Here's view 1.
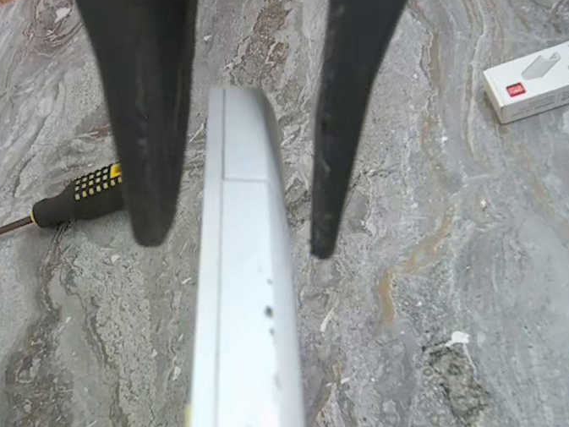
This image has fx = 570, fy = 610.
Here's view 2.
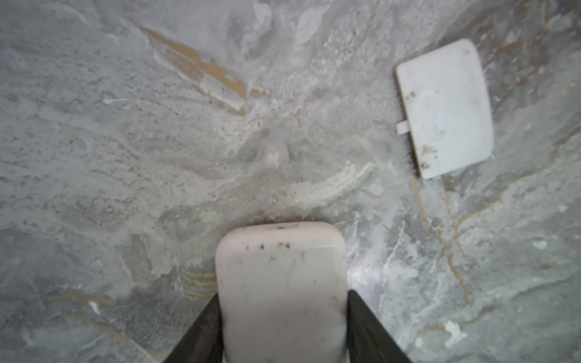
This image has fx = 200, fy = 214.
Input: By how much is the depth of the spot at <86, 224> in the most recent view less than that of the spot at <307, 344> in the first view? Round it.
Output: 0.20 metres
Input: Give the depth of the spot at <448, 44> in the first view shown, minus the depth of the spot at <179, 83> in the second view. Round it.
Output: 0.30 metres
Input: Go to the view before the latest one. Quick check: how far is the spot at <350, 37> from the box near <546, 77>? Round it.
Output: 0.27 metres
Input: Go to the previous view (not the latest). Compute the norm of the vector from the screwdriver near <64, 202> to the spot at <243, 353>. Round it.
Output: 0.33 metres
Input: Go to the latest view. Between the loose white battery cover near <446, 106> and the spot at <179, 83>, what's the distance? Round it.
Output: 0.11 metres
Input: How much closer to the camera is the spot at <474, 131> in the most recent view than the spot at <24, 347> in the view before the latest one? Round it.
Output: 0.26 metres
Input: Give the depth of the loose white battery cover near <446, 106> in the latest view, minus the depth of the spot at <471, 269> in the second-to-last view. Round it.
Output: -0.21 metres
